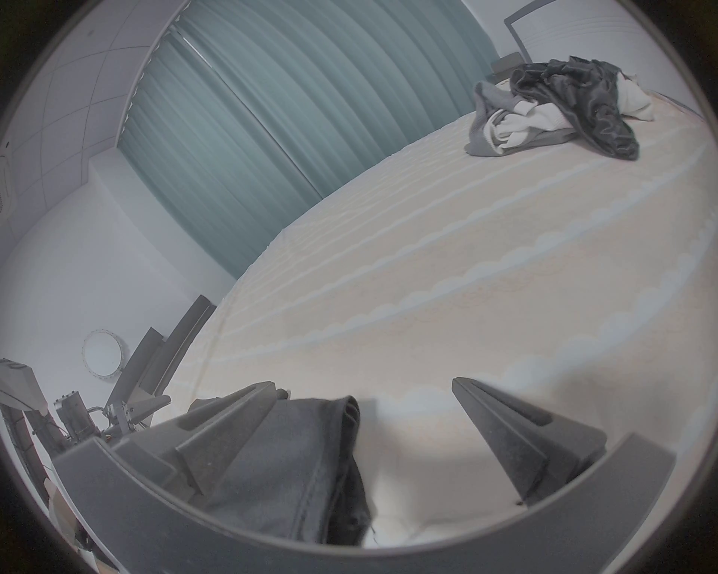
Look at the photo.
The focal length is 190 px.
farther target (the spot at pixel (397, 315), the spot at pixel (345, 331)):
The spot at pixel (345, 331).
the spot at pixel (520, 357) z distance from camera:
7.8 cm.
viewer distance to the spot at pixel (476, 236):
15.4 cm.
